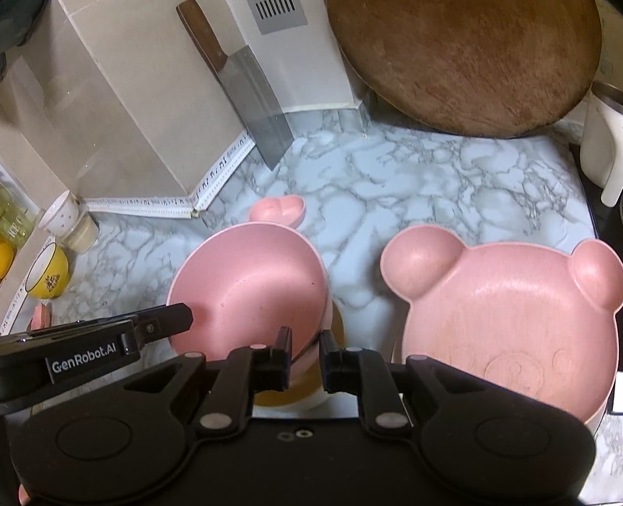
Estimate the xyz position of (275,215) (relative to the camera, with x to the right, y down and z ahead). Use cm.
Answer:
(-4.6, -5.0, 38.4)

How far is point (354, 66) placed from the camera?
1.145 feet

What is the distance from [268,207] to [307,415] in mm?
263

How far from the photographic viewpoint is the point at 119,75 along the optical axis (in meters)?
0.223

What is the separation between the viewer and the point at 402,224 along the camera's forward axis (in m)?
0.326

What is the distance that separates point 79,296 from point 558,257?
70.3cm

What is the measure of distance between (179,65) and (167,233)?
10.22 inches

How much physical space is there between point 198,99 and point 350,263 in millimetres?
284

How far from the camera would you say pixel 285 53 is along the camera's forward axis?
1.243 feet

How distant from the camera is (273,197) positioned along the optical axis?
1.378ft

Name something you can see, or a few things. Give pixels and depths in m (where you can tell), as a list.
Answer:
- bear-shaped plate (507, 309): 0.205 m
- white kettle (603, 153)
- cleaver (255, 101): 0.403 m
- yellow cup (47, 273)

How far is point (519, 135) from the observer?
0.355m

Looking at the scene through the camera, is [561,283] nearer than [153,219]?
Yes

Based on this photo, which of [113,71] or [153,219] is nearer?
[113,71]

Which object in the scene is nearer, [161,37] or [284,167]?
[161,37]

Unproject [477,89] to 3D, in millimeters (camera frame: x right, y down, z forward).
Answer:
(226, -226, 315)

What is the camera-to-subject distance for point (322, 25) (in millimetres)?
322

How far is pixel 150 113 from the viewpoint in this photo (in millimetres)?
275
